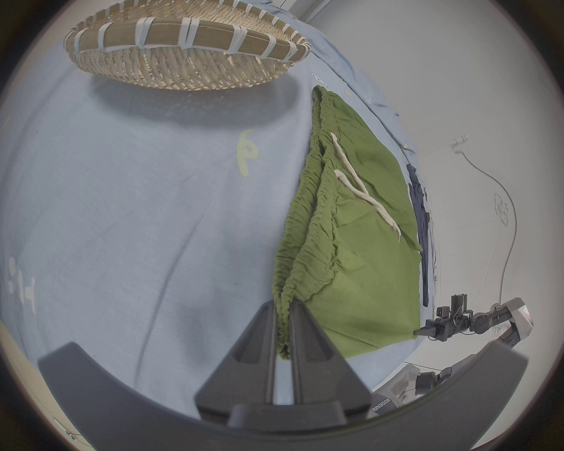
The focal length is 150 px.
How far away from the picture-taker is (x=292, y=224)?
0.12m

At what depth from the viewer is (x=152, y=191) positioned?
0.08m

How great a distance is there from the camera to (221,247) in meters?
0.10

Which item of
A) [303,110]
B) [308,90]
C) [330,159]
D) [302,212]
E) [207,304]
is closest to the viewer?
[207,304]

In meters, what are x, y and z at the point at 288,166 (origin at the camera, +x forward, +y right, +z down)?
(0.151, 0.007, -0.061)

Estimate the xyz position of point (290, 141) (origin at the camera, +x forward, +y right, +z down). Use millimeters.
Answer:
(162, 10, -97)

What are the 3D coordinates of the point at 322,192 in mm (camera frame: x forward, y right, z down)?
(128, 36, -29)

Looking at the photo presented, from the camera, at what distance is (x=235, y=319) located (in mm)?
96

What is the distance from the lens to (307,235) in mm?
107

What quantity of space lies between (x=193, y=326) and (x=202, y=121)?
0.542ft

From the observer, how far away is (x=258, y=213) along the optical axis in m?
0.12

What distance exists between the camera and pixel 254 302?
106 millimetres

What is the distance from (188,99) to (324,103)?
0.612ft

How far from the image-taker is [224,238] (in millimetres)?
107

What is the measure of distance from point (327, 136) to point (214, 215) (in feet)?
0.51

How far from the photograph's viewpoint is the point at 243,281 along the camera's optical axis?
0.11 meters

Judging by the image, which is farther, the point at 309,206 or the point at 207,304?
the point at 309,206

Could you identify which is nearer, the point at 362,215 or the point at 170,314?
the point at 170,314

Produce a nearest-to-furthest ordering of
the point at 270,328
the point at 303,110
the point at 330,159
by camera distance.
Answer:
the point at 270,328 < the point at 330,159 < the point at 303,110

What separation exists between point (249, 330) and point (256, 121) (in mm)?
183

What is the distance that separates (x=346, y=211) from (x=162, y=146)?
17.8 cm
